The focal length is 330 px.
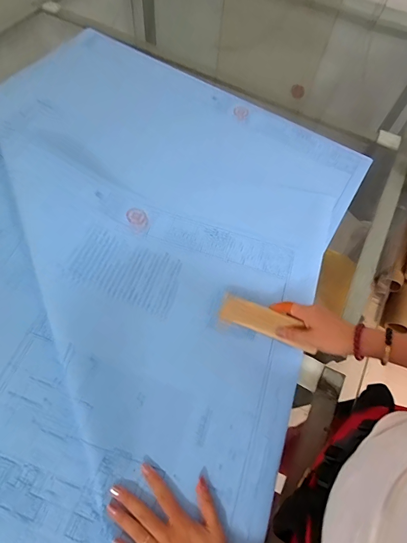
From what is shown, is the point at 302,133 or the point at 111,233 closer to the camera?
the point at 111,233

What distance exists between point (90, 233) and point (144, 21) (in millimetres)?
1574

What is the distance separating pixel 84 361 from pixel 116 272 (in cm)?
16.5

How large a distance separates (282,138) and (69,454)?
32.08 inches

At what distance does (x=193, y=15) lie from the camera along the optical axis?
1.703 m

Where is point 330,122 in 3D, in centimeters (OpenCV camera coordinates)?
(69.5, -81.2, 181.1)

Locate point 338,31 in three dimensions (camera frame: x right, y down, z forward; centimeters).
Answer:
(54.9, -97.6, 135.0)

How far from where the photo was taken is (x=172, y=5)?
1.728 m

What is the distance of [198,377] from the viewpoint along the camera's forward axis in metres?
0.540

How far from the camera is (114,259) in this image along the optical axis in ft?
2.010

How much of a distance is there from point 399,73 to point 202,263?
1311 millimetres

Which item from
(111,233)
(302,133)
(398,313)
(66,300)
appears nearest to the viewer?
(66,300)

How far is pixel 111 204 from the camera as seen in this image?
66.0 centimetres

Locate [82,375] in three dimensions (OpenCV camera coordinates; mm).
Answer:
(-185, 159, 507)

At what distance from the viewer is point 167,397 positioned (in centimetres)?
52.3

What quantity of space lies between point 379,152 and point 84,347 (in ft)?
2.786

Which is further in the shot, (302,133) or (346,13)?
(346,13)

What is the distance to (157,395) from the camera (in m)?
0.523

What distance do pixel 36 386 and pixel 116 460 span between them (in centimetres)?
17.3

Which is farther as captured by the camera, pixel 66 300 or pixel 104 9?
pixel 104 9

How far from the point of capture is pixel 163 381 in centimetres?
53.2

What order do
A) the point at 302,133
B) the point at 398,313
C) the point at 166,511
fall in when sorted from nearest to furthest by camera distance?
1. the point at 166,511
2. the point at 302,133
3. the point at 398,313

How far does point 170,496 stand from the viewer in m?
0.463
